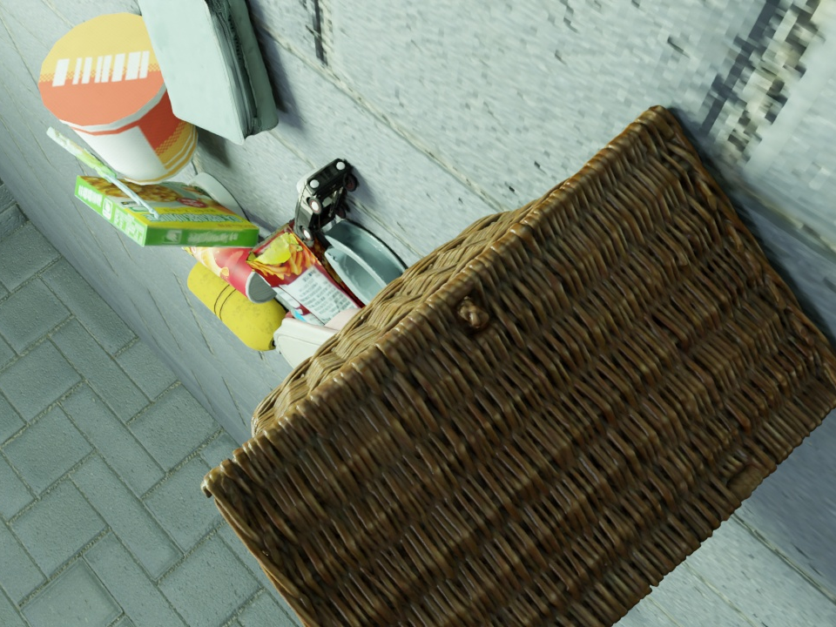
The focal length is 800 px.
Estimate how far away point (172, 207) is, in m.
0.830
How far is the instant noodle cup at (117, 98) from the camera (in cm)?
76.7
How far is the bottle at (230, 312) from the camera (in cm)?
106.0
